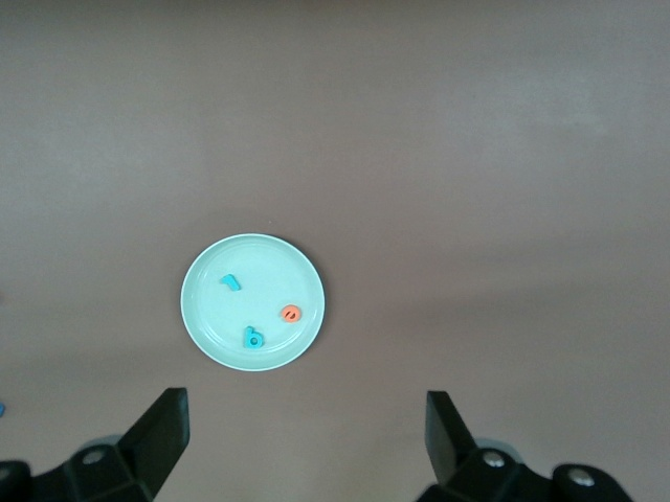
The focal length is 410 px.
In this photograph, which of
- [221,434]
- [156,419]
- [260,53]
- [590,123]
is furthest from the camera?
[221,434]

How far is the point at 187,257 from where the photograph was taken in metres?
0.573

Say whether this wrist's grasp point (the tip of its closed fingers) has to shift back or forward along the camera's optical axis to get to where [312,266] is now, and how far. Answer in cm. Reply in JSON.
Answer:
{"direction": "forward", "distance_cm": 39.4}

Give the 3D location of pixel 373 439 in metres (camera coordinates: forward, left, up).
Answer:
(0.635, -0.056, -0.295)

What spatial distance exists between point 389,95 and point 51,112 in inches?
17.77

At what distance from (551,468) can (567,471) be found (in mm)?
700

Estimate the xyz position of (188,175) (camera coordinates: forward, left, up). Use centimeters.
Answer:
(55.4, 20.4, 10.6)

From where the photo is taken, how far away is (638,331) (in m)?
0.626

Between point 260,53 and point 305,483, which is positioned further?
point 305,483

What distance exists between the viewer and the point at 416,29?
53.9 centimetres

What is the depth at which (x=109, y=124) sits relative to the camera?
0.538m

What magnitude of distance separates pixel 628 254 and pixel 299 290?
0.496 m

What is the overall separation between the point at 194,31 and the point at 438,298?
0.496m

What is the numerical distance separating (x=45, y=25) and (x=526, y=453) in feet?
3.045

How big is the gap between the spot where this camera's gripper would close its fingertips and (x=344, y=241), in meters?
0.423

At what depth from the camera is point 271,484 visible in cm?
64.1

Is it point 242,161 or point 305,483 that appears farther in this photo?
point 305,483

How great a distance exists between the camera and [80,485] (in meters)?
0.095

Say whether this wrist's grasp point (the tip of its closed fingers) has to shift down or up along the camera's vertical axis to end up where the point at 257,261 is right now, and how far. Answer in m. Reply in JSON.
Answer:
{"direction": "up", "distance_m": 0.046}

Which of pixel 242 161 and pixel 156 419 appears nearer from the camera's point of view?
pixel 156 419

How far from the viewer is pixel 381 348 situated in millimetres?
610

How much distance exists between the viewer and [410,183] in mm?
572

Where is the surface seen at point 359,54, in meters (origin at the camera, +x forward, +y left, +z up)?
(0.540, -0.029, 0.265)

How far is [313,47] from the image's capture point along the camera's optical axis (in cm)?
53.5

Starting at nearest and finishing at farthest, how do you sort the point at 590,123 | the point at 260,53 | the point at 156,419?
the point at 156,419 → the point at 260,53 → the point at 590,123

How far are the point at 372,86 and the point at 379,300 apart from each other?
0.987ft

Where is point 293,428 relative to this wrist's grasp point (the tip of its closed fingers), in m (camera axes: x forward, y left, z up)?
(0.462, 0.057, -0.213)
